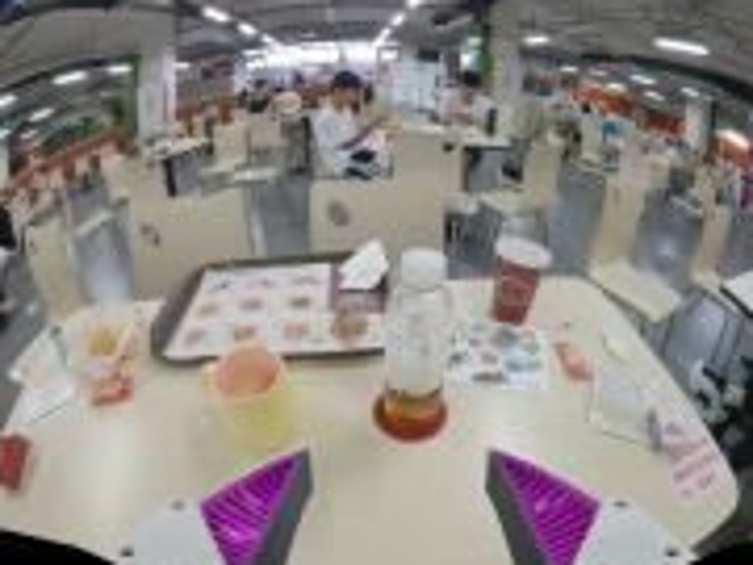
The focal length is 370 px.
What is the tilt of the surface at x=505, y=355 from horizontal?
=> approximately 1 degree
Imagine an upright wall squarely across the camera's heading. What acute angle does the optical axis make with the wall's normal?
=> approximately 32 degrees
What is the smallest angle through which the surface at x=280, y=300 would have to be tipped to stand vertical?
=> approximately 89 degrees
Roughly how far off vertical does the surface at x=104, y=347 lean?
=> approximately 85 degrees
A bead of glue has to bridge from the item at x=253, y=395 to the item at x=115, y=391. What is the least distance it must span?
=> approximately 0.18 m
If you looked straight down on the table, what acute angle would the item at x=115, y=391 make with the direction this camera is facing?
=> approximately 68 degrees
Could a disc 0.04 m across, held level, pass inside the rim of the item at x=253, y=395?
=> yes
